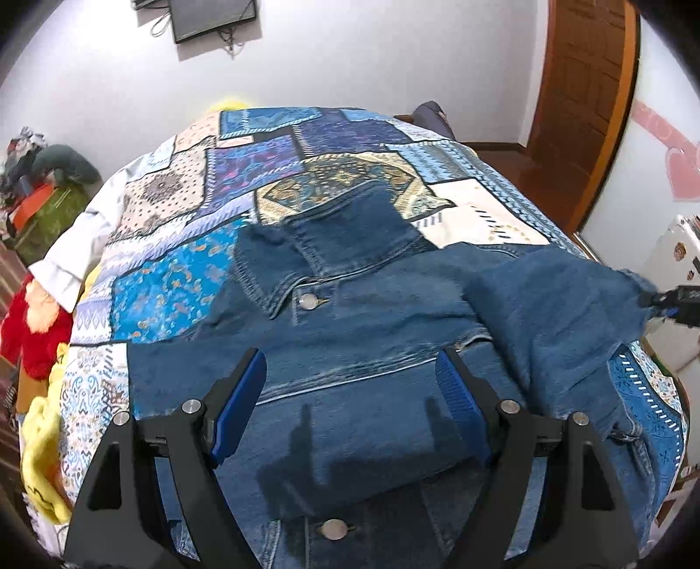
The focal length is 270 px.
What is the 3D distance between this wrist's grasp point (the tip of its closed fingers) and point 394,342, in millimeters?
92

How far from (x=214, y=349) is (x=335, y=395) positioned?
0.472 ft

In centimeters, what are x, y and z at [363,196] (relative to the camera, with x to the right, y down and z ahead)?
(1.3, -8.6, 26.6)

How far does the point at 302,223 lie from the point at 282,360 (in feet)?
0.452

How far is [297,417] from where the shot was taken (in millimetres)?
183

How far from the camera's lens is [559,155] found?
1.349 metres

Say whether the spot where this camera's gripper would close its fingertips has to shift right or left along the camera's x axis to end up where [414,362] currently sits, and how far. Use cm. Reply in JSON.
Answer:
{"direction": "right", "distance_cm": 4.9}

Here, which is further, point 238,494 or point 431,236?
point 431,236

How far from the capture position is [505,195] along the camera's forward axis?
1.156ft

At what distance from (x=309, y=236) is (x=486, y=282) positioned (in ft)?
0.587

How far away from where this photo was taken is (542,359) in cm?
16.1

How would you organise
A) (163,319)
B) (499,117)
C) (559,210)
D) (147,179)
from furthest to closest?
(499,117) → (559,210) → (147,179) → (163,319)

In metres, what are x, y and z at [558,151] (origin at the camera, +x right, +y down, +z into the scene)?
(1.507, -0.947, 1.349)

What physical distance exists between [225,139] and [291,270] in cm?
46.7

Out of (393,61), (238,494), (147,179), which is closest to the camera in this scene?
(238,494)

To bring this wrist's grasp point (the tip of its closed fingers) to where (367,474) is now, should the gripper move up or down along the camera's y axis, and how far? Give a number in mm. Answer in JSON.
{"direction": "down", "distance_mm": 94}

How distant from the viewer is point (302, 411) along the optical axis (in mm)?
185

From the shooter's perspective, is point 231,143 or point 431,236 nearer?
point 431,236

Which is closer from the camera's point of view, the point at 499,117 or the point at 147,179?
the point at 147,179

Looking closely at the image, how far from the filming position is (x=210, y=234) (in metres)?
0.321

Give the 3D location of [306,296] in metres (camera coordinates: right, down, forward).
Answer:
(-0.043, 0.015, 0.261)

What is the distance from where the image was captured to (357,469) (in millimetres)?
150

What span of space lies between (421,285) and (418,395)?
0.336 ft

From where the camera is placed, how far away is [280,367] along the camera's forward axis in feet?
0.719

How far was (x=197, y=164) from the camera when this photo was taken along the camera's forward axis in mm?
482

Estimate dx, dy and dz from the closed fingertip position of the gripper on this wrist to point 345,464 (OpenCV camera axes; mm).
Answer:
(-3, 90, 23)

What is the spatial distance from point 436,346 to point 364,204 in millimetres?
155
